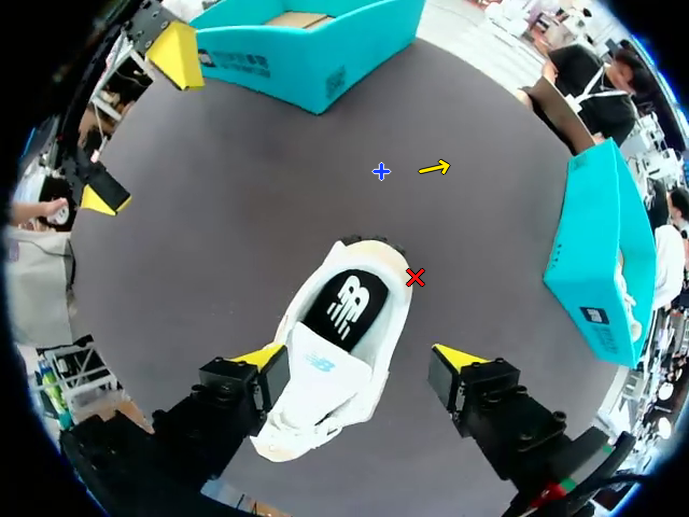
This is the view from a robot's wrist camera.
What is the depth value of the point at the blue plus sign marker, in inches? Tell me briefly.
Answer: The point at the blue plus sign marker sits about 10.3 in away.
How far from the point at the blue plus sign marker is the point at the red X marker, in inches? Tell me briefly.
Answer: Best guess: 5.3 in.
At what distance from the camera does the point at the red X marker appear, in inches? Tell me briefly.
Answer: Roughly 10.2 in from the viewpoint.
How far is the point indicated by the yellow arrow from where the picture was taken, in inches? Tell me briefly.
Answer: I'd estimate 10.6 in.
